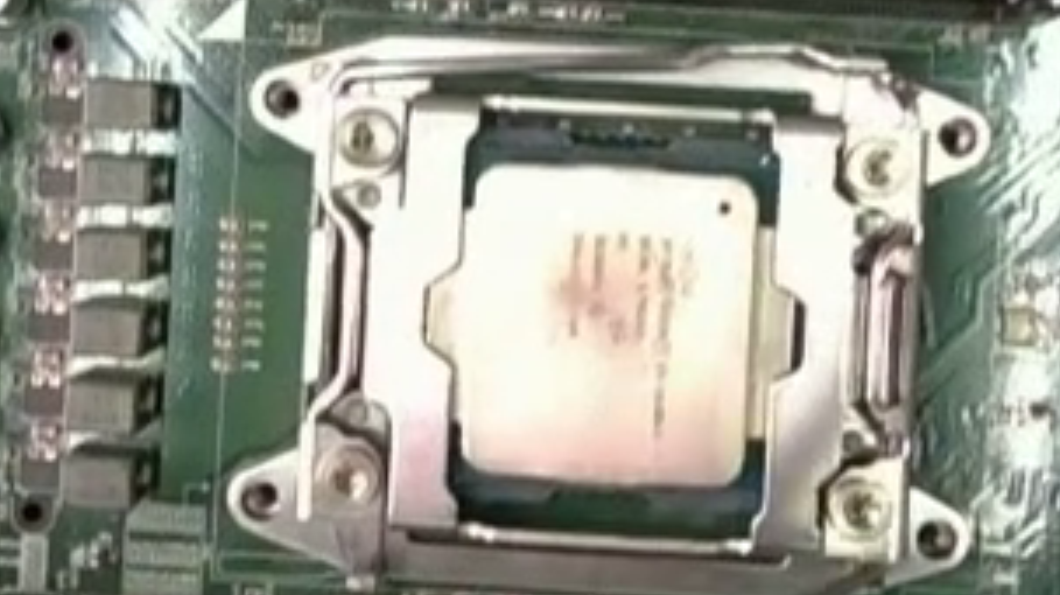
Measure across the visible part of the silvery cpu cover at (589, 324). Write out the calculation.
True span ≈ 8.3 cm
Opposite edges: (309, 314), (917, 336)
Span in pixels = √((917 - 309)² + (336 - 314)²) = 608 px
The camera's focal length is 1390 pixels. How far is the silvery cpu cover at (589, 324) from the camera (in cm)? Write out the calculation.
Depth = focal length × true span / span in pixels = 1390 × 8.3 / 608 = 19.0 cm
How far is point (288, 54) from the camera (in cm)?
19.4
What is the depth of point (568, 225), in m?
0.19
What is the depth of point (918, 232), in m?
0.19
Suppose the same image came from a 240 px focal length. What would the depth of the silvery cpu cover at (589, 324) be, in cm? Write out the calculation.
Depth = focal length × true span / span in pixels = 240 × 8.3 / 608 = 3.3 cm
